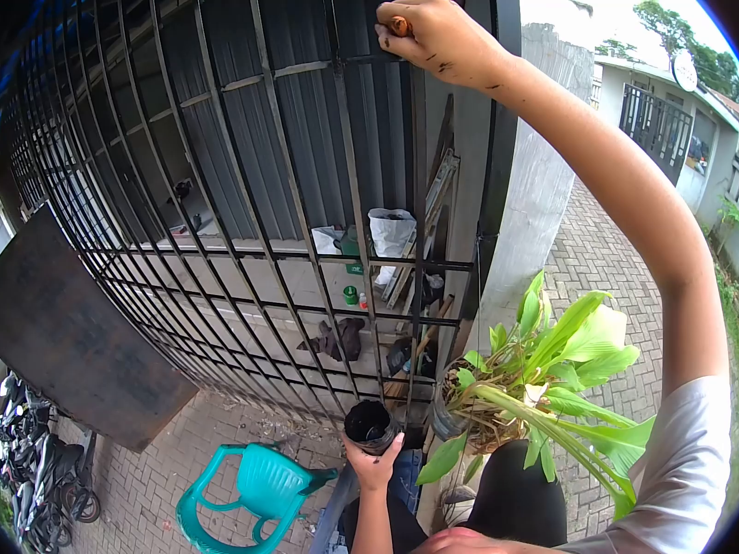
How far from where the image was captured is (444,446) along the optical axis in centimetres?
48.1

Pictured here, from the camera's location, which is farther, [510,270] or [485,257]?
[510,270]

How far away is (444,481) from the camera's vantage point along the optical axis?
688 millimetres

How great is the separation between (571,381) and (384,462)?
380 mm

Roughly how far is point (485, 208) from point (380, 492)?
547mm

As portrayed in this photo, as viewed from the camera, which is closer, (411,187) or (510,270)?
(510,270)

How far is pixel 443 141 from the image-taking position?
61.41 inches

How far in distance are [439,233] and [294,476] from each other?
6.086 feet

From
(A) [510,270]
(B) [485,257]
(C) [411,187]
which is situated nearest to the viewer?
(B) [485,257]

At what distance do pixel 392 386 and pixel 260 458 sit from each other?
856 mm

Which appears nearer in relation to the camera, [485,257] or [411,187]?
[485,257]

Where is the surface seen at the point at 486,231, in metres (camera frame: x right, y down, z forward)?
(0.206, -0.081, 0.469)

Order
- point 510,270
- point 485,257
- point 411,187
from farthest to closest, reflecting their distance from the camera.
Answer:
1. point 411,187
2. point 510,270
3. point 485,257

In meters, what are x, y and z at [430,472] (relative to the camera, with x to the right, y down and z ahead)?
(0.120, 0.375, 0.444)

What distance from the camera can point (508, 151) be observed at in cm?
36.2

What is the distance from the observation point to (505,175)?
391 millimetres

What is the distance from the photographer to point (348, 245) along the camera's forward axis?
218.8cm

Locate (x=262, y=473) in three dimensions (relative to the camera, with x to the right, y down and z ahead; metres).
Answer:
(-0.580, 1.081, 1.208)

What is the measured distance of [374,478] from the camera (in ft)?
1.394

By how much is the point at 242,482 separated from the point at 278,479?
247 mm

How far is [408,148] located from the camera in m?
1.725

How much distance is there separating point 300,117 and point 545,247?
181.3 centimetres

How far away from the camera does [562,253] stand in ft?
7.994
